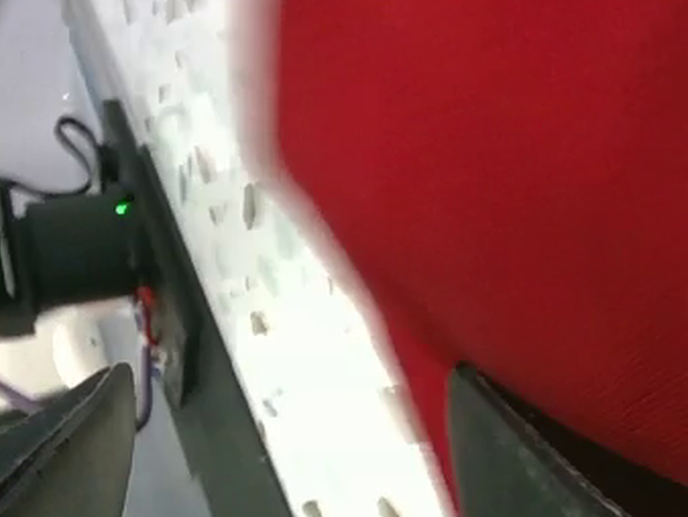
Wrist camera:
Q: Check whether the distance from the camera to the spot at pixel <638, 15> is below 9 in. Answer yes or no.
A: yes
Q: how far away is the spot at pixel <68, 436> from the camera in this shot
In inches, please. Leave out the unit.
A: 4.1
Q: In this picture, how far from the camera is the spot at pixel <314, 395> in inches? Leave out the unit.
A: 10.4
Q: What is the depth value of the spot at pixel <31, 332> in inches? Leave out the unit.
A: 16.5
Q: please estimate depth for the spot at pixel <452, 371>
In inches, please. Leave out the unit.
A: 5.8
Q: Measure the straight-line distance from the spot at pixel <684, 422> to the spot at pixel <452, 371>. In inches, please. Leave out the unit.
A: 1.9
